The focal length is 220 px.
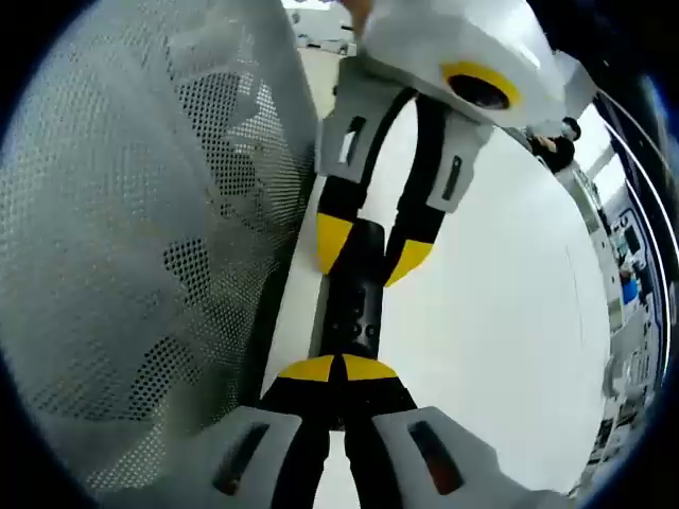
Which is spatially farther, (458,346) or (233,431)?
(458,346)

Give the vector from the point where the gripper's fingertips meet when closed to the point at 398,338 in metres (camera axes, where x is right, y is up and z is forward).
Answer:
(0.033, -0.006, 0.023)

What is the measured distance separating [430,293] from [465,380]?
0.086m

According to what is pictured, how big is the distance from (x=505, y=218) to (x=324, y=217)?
29.0cm

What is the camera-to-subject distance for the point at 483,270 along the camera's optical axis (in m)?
0.201

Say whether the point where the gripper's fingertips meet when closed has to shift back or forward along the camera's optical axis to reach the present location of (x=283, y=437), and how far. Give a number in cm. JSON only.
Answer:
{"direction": "back", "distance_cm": 8.5}

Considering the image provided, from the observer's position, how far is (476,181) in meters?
0.277

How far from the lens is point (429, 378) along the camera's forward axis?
142mm

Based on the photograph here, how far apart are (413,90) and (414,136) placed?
233mm

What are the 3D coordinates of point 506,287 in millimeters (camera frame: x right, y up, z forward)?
(193, -39, 200)

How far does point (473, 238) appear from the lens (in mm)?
218

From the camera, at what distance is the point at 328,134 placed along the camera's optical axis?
9.8 centimetres

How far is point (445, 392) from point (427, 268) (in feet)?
0.355

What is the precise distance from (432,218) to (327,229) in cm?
6.4

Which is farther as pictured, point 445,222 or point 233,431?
point 445,222

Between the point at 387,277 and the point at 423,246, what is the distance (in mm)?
34

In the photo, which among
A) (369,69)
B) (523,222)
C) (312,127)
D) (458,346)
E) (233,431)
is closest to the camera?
(233,431)

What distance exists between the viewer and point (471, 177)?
0.109 metres

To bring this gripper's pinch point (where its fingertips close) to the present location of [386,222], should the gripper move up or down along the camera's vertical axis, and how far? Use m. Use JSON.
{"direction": "up", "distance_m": 0.084}

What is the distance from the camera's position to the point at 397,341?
14.9 cm

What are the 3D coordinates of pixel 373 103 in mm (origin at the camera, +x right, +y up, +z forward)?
(17, 71, 87)

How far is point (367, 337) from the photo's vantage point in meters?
0.134

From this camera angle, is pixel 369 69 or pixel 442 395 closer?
pixel 369 69

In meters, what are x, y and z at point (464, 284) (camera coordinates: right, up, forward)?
(0.120, -0.029, 0.186)

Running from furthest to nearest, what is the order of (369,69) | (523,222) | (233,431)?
(523,222) → (369,69) → (233,431)

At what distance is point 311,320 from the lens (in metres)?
0.141

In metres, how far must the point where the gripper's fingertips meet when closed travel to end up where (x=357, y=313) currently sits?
0.021
